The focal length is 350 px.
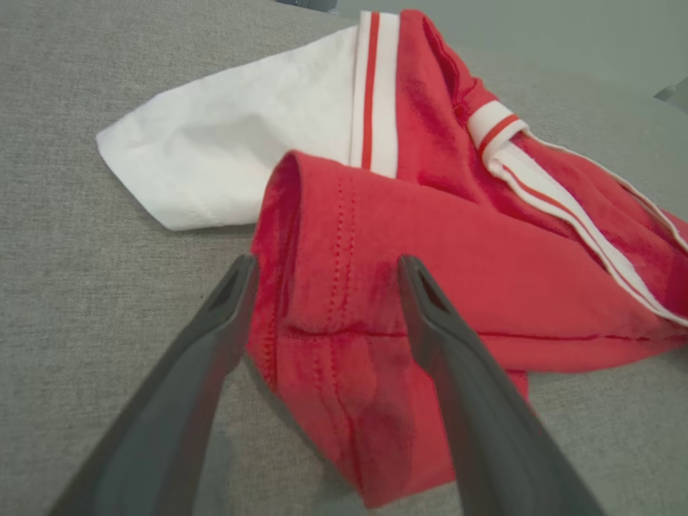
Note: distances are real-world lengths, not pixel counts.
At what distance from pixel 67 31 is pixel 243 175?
143mm

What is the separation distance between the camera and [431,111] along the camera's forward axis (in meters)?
0.141

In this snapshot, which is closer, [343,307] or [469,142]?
[343,307]

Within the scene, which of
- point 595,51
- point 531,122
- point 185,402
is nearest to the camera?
point 185,402

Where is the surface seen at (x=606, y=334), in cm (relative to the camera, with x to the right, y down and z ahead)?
(11.9, 3.5, 16.6)

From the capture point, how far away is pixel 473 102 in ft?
0.484

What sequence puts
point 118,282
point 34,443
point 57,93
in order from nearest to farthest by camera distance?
point 34,443 → point 118,282 → point 57,93

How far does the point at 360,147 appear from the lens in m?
0.133

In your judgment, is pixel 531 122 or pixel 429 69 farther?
pixel 531 122

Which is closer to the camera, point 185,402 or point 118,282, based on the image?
point 185,402

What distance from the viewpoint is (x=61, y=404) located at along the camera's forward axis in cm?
10.3

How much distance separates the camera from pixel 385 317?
113mm

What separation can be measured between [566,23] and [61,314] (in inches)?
35.42

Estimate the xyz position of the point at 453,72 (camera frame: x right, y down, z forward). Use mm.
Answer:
(45, -77, 146)

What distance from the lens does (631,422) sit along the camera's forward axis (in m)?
0.181

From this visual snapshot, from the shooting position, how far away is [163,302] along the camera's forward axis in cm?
12.5

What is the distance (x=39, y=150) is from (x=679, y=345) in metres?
0.334

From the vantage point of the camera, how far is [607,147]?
0.988 feet

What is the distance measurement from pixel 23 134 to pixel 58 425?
0.388 feet

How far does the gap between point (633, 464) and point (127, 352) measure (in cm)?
22.9

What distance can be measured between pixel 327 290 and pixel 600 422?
0.530 ft

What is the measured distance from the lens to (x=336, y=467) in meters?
0.125

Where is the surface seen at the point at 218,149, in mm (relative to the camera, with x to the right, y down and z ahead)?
(-49, -42, 132)
